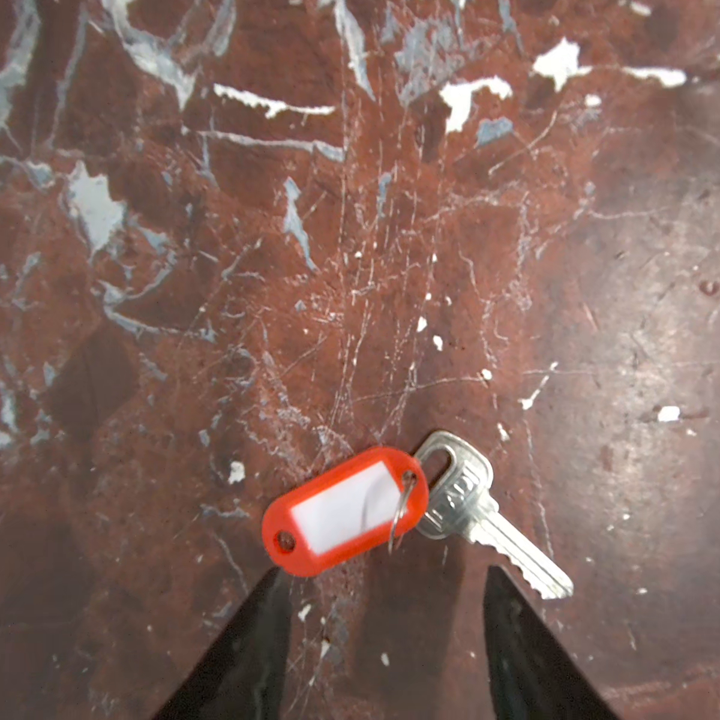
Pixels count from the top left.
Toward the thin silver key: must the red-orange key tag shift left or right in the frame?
right
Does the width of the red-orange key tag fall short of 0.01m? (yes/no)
no
